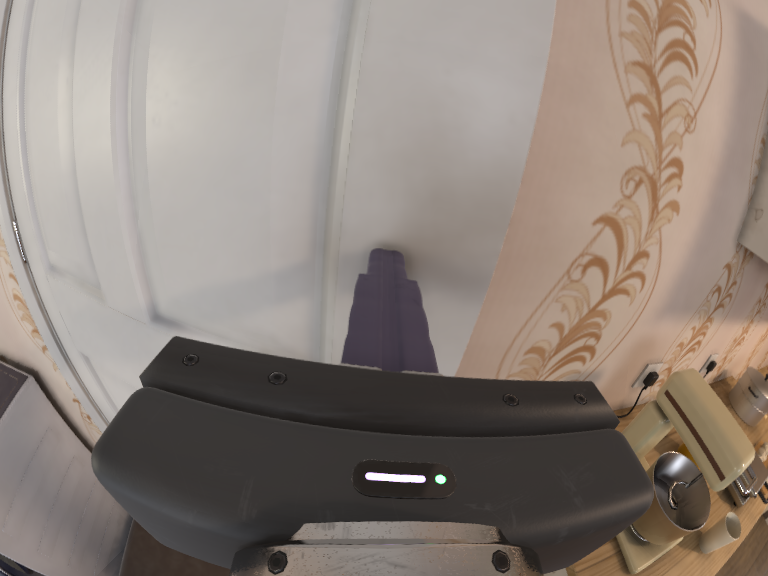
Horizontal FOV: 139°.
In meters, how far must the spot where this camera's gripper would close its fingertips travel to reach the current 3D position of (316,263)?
0.06

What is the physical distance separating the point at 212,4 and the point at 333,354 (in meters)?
0.29

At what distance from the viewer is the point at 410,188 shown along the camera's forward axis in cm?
18.2

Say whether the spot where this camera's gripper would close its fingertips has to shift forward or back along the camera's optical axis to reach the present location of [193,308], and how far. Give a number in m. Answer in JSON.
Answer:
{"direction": "forward", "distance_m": 0.070}

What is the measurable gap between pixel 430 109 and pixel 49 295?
2.320 feet

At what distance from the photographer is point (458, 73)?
14.3 centimetres

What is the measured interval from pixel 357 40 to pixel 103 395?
2.716 ft

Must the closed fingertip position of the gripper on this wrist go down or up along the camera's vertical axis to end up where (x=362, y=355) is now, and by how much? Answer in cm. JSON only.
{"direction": "down", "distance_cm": 3.6}

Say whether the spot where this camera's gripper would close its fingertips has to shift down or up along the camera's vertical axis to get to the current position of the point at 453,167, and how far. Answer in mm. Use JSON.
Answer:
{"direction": "up", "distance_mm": 55}

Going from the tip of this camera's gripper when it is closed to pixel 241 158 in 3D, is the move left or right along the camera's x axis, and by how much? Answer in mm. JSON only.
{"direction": "left", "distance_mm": 100}

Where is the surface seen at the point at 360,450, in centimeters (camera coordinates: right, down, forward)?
(-0.4, 3.1, 5.5)

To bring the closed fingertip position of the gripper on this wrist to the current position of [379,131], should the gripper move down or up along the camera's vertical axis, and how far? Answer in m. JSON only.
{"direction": "up", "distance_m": 0.076}

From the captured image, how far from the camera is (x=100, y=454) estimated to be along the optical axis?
1.47 inches

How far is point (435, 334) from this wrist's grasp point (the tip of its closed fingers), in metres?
0.07

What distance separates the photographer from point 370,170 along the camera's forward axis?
18.1 cm

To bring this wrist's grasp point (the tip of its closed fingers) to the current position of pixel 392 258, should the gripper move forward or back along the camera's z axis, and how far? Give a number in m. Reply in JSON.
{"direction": "back", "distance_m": 0.019}

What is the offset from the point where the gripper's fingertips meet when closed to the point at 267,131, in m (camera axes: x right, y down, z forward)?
(-0.077, -0.089, -0.026)

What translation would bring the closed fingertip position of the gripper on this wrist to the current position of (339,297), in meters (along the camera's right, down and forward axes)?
(-0.033, 0.021, 0.022)

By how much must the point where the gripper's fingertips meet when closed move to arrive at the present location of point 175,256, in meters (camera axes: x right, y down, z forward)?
(-0.193, -0.015, 0.040)

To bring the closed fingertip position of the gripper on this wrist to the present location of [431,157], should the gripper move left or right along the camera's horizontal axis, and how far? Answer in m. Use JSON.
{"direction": "right", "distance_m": 0.027}
